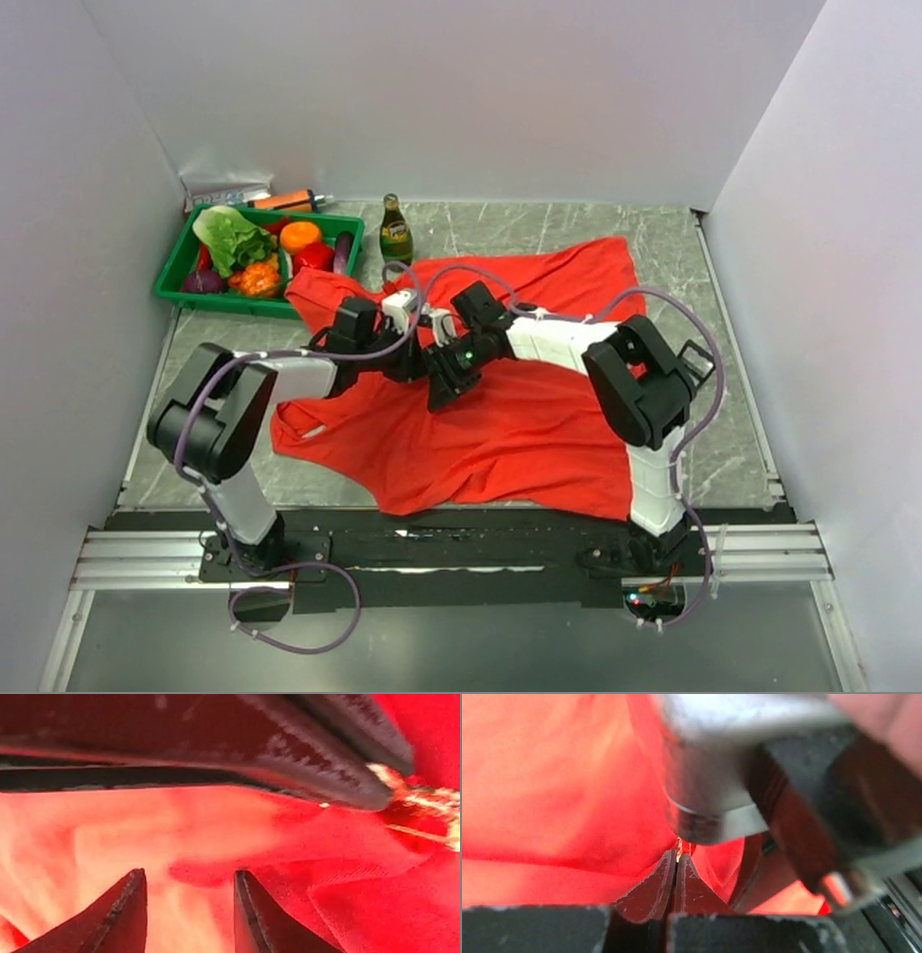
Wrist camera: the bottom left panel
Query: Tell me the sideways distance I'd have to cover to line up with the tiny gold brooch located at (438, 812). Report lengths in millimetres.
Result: right: 52mm
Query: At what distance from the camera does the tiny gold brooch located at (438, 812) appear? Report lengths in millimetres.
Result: 97mm
